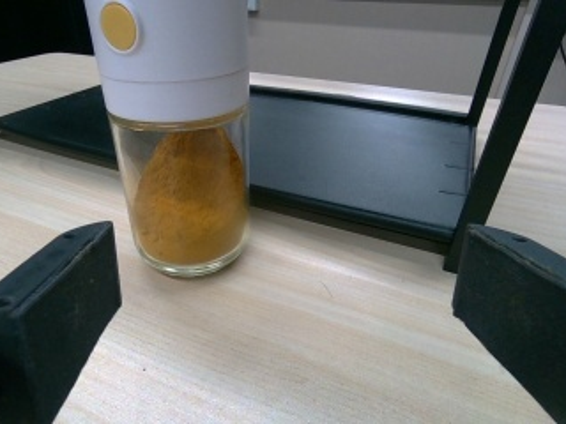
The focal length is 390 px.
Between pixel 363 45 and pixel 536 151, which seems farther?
pixel 363 45

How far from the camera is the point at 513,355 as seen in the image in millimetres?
87

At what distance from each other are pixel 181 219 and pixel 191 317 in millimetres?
55

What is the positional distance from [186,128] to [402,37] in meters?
1.42

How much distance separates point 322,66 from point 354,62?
130mm

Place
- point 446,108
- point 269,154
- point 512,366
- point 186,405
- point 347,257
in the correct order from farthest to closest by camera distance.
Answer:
point 446,108 > point 269,154 > point 347,257 > point 186,405 > point 512,366

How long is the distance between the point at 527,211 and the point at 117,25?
334 mm

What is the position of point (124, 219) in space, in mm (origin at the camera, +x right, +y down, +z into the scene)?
(-123, 6, 288)

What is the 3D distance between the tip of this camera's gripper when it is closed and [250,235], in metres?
0.17

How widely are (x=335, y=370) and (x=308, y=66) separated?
155.9cm

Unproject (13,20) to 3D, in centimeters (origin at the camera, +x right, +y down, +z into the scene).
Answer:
(-87.2, -62.2, 116.2)

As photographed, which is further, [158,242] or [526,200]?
[526,200]

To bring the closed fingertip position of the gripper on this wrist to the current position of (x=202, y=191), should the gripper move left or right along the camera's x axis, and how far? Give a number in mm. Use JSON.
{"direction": "left", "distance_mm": 43}

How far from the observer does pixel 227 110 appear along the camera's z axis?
196 mm

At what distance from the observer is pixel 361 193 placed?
1.033 feet

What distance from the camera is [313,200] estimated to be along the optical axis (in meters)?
0.29

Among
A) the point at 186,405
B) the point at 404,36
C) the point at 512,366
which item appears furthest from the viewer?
the point at 404,36

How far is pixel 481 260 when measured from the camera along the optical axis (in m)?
0.09

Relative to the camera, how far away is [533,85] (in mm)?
193

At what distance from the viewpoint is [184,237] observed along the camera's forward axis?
0.22 meters

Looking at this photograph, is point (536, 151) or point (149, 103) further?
point (536, 151)

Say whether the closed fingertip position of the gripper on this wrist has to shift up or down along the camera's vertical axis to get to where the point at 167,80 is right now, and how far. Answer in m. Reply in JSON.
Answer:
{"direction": "up", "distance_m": 0.067}

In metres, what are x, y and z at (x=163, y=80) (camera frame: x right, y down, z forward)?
(-0.055, -0.061, 0.172)

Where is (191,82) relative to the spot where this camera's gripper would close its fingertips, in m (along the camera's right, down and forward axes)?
(-0.041, -0.067, 0.064)

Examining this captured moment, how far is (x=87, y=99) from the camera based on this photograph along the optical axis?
467 millimetres

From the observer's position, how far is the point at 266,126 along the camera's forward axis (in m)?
0.43

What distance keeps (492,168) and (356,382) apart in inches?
5.37
